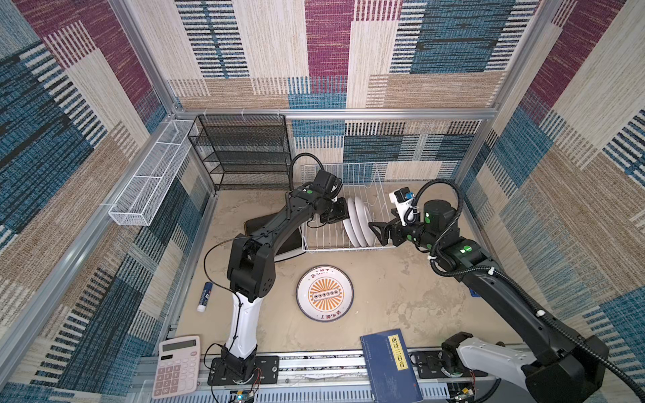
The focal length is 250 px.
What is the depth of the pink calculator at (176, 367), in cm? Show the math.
Edge pixels: (154, 366), (199, 368)
Actual size ≈ 13.1 cm
Size in pixels = sqrt((199 - 154)^2 + (368 - 366)^2) = 45 px
Distance = focal length * actual size / size in pixels = 250 * 13.1 / 45 = 72.8 cm
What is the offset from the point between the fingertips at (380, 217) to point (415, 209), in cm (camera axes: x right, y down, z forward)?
6.0, -2.4, -12.1
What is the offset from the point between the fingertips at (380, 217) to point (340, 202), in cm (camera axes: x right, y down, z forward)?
-11.6, -4.6, 7.5
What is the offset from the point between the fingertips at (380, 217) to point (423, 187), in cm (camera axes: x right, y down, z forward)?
7.0, -7.7, -14.5
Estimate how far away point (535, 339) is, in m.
0.428
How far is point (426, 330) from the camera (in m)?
0.816
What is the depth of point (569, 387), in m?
0.377
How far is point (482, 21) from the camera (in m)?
0.754
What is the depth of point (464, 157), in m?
1.150
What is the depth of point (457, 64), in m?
0.849
